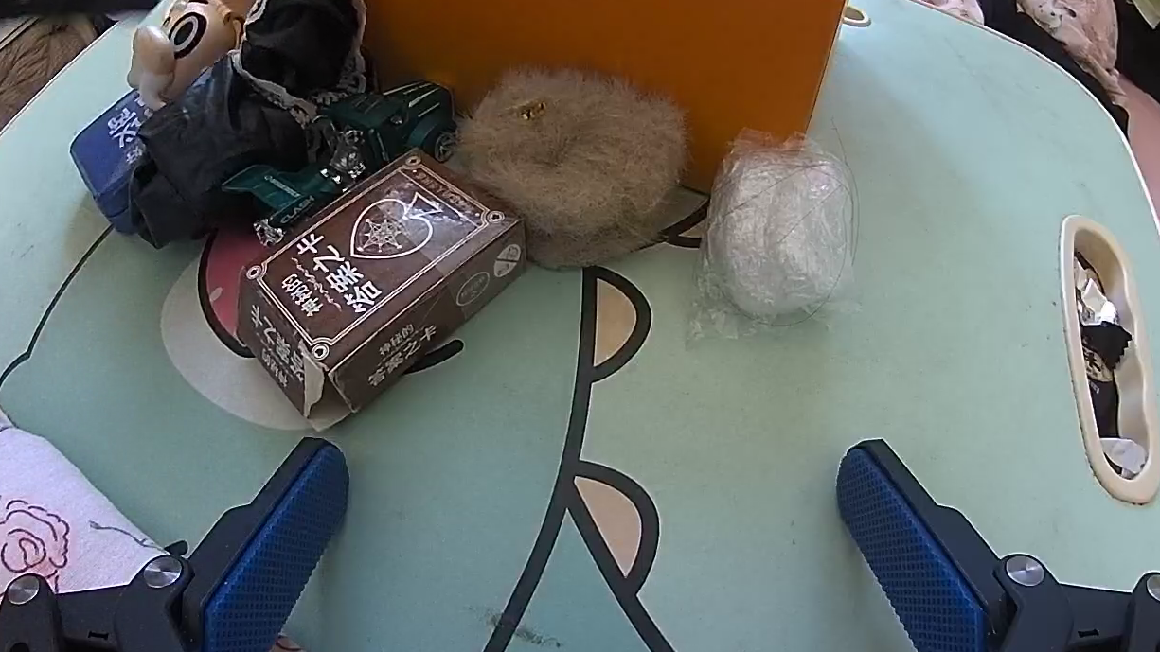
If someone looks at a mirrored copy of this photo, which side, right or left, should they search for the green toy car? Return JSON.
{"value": "right"}
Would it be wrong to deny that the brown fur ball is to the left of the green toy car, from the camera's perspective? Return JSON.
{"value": "no"}
